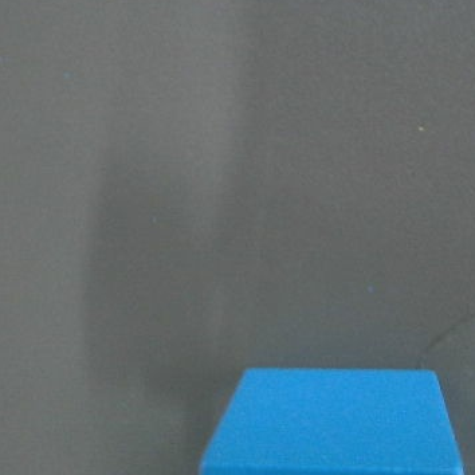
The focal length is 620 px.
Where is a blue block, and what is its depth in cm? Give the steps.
Pixel: (301, 432)
Edges: (216, 432), (452, 432)
Apparent size = 452 - 216 = 236 px
True size: about 5.0 cm
Distance = focal length * true size / apparent size = 620 * 5.0 / 236 = 13.1 cm
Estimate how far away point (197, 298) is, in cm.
16.8
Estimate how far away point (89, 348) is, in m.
0.171
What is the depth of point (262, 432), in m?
0.132
